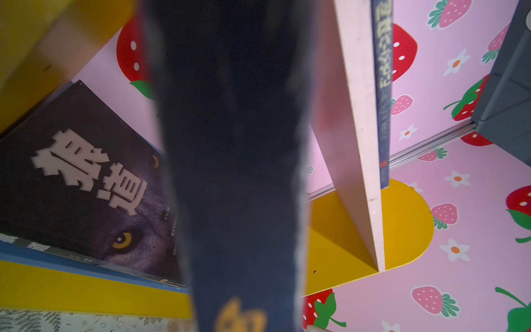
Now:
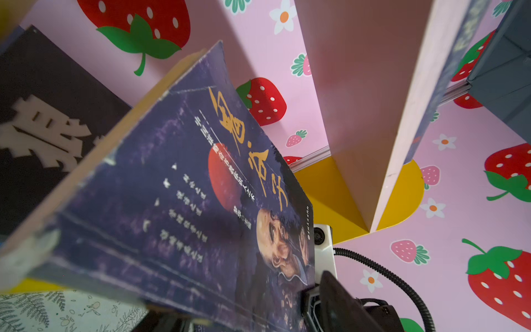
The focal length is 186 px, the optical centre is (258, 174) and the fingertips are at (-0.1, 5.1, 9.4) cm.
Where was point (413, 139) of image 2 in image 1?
[380, 163]
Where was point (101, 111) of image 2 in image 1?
[120, 143]
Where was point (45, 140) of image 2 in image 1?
[72, 164]
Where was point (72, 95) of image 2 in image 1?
[100, 130]
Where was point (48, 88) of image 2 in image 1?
[83, 125]
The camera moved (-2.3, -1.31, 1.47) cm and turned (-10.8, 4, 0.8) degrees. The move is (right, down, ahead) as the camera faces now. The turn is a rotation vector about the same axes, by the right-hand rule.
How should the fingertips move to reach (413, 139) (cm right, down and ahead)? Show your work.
In image 1: (380, 163)
Lens distortion: small
Without the rotation = (380, 163) rotated by (10.8, -4, -0.8) degrees = (365, 127)
Disparity in x = 365 − 413 = -48 px
Pixels from centre = 365 − 258 = 107 px
Depth = (focal length × move right − pixels from centre × move ahead) ÷ disparity = (186 × (-2.3) − 107 × 1.47) ÷ (-48) = (-427.8 − 157.29) ÷ (-48) = -585.09 ÷ (-48) = 12.2 cm
Right of the camera ≈ 10.3 cm
Down from the camera ≈ -2.1 cm
Offset = (right, down, depth) − fingertips = (10.3, -2.1, 12.2) − (-0.1, 5.1, 9.4) = (10.4, -7.2, 2.8) cm
Between the fingers? no
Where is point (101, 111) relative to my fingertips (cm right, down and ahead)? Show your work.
In image 1: (120, 143)
Lens distortion: small, but non-square pixels can throw off triangulation
Estimated depth ≈ 18.0 cm
Right of the camera ≈ -15.2 cm
Down from the camera ≈ -5.8 cm
Offset = (right, down, depth) − fingertips = (-15.2, -5.8, 18.0) − (-0.1, 5.1, 9.4) = (-15.1, -10.9, 8.6) cm
Between the fingers? no
